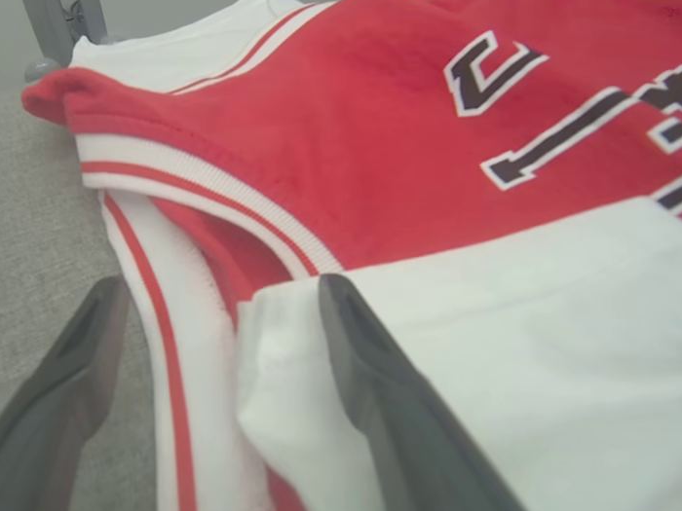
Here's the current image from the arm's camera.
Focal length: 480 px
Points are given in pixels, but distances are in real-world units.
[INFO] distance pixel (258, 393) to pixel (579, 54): 0.192 meters
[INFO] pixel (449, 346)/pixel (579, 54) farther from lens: pixel (579, 54)
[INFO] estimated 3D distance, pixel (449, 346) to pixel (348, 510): 0.044 meters
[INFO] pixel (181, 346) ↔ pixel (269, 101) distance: 0.098 meters
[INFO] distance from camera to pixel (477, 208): 0.145 meters
